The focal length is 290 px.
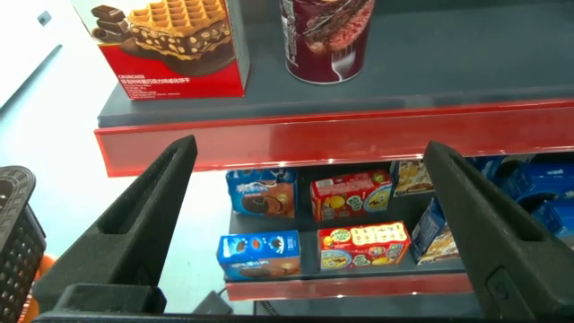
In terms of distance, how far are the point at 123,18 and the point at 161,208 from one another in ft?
0.46

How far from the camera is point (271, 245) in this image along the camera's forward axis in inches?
18.32

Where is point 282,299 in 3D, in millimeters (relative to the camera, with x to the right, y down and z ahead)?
(-9, 247, 538)

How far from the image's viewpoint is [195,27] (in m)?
0.18

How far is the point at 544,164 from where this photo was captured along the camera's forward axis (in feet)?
1.56

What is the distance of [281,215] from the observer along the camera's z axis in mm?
570

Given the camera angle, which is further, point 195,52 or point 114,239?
point 195,52

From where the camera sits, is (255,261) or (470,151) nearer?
(470,151)

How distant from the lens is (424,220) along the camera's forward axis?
46.3 cm

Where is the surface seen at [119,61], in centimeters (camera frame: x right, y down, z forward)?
(-11.2, -6.9, 19.6)

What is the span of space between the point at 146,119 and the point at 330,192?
367 mm

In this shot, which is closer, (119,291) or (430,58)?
(119,291)

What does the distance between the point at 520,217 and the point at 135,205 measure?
11.4 cm

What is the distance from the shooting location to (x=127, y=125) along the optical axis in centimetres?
21.2

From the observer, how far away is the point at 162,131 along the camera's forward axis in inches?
8.26

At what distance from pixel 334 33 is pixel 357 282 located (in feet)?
1.44

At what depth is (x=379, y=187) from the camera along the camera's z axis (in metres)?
0.52

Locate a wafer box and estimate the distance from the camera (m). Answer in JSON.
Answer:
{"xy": [170, 45], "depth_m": 0.187}
